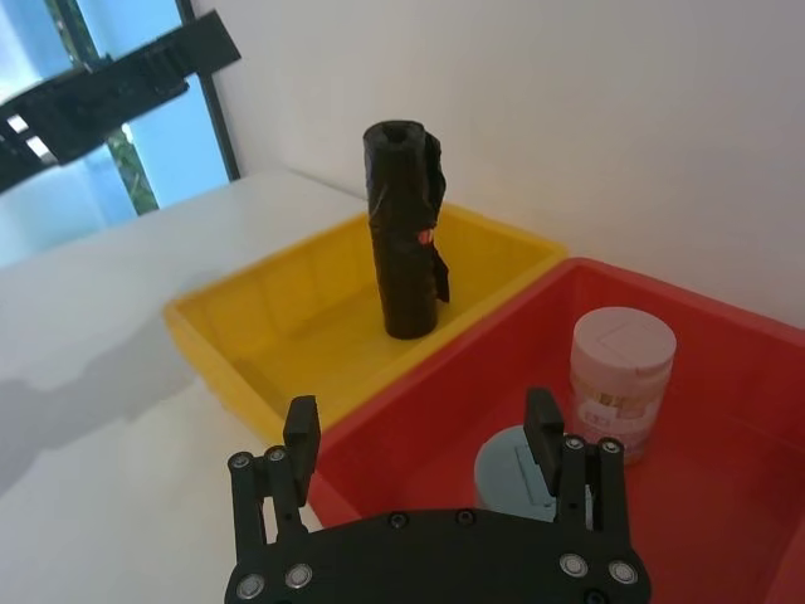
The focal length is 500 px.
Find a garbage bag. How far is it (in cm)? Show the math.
Pixel: (403, 252)
Opposite edges: (370, 232), (435, 227)
Span in the image = sqrt((435 - 370)**2 + (232 - 227)**2) = 65 px
Real span ~ 4.4 cm
Depth = focal length * real span / span in the image = 500 * 4.4 / 65 = 33.8 cm
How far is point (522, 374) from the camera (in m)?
0.33
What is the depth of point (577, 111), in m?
0.37
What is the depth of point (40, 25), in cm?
146.1
